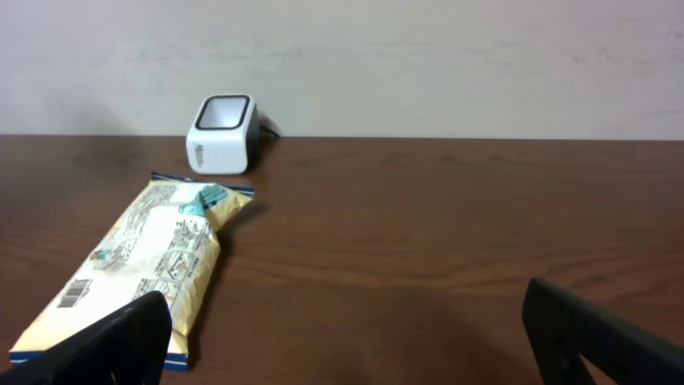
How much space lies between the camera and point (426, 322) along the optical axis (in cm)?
28.1

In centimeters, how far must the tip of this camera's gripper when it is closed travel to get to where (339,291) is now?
22.6

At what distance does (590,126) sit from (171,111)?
715 millimetres

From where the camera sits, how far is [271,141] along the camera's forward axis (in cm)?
60.5

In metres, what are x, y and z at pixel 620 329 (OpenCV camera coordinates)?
(0.053, 0.026, 0.065)

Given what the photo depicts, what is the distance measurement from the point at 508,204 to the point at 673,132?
37.4 centimetres

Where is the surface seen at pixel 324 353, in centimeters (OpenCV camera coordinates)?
(-1.1, 12.3, 26.2)

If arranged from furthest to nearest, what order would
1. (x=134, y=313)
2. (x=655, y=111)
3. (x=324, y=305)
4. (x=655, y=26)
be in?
(x=655, y=111), (x=655, y=26), (x=324, y=305), (x=134, y=313)

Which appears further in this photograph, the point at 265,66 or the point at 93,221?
the point at 265,66

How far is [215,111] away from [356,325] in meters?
0.386

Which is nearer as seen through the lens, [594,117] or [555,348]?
[555,348]

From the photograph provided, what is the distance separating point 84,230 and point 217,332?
245mm

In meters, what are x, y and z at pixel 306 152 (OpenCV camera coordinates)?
(-0.053, -0.063, 0.566)

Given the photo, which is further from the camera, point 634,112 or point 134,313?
point 634,112

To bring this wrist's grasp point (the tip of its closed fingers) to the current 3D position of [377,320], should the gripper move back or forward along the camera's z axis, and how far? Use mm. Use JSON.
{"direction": "forward", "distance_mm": 190}

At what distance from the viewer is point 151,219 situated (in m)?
0.332

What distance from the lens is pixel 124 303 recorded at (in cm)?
26.2

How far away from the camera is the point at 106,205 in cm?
44.8

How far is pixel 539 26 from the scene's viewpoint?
1.612ft

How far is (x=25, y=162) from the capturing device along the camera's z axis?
1.880 ft

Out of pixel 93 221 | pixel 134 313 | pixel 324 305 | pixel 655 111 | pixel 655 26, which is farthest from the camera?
pixel 655 111

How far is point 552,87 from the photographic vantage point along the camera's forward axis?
533 millimetres

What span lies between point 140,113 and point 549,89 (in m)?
0.699

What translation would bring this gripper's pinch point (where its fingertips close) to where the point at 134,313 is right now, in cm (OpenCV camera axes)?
(-4.7, -0.6, -1.5)

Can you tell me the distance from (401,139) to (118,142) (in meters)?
0.513

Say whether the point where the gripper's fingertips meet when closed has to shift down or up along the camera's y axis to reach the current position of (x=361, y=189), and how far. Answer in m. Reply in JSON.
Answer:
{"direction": "up", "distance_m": 0.037}

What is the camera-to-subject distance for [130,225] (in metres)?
0.333
